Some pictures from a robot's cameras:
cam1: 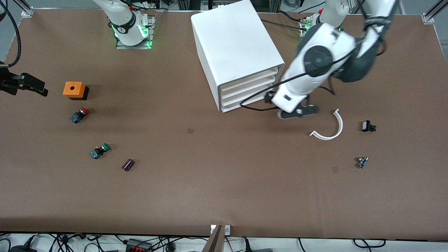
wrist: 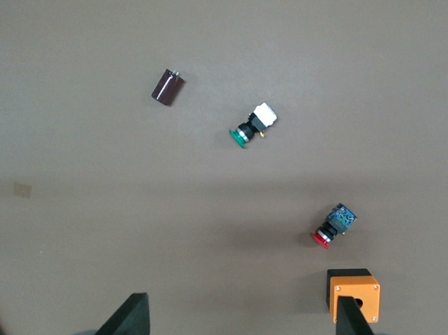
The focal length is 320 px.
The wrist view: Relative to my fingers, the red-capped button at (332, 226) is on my right.
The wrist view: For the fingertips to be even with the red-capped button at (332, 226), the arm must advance 38.7 cm.
